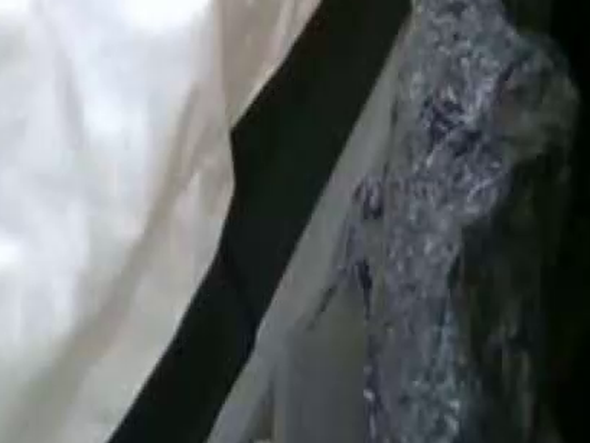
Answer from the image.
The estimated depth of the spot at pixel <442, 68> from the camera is 12cm.
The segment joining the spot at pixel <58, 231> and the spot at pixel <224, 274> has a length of 21cm.
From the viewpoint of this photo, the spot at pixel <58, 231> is 28cm away.
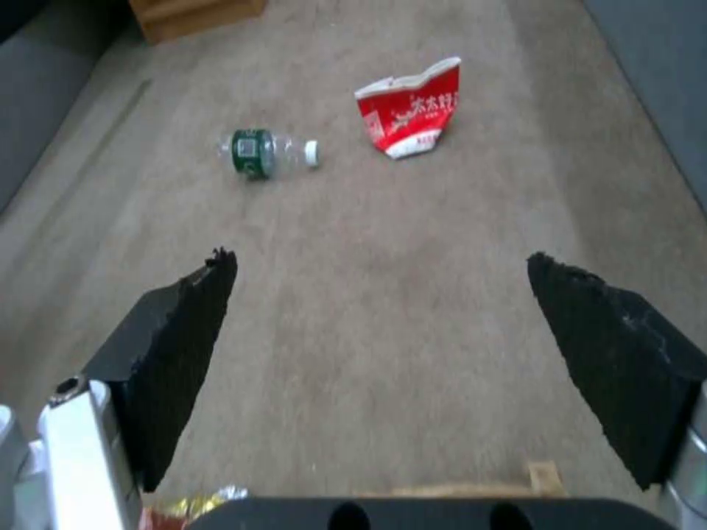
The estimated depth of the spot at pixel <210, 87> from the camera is 91cm.
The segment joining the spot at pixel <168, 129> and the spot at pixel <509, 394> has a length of 84cm.
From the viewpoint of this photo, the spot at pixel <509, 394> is 36cm away.
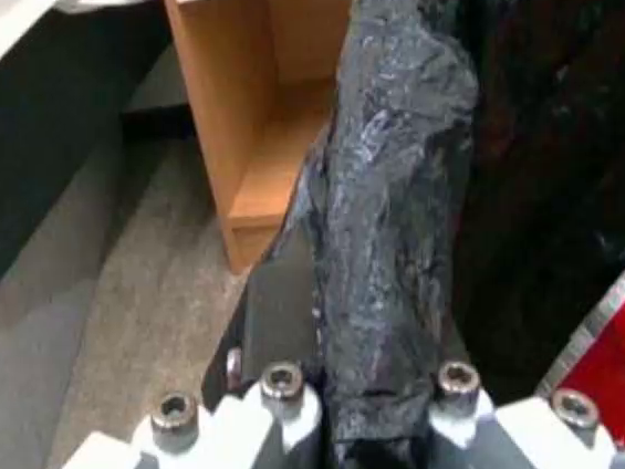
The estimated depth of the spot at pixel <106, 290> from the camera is 75cm.
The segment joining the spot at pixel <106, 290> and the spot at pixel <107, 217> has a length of 13cm.
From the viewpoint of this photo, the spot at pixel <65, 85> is 53cm away.
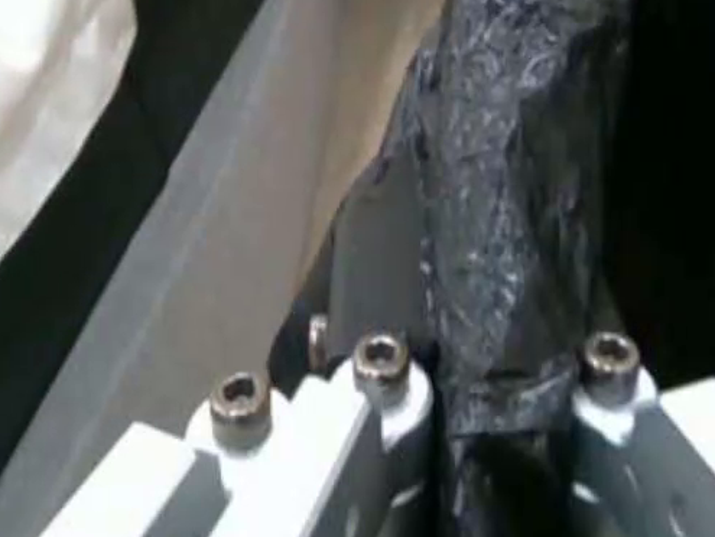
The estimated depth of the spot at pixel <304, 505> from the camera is 8cm.
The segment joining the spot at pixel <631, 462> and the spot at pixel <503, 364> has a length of 2cm.
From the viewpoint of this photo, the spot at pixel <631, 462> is 9cm away.
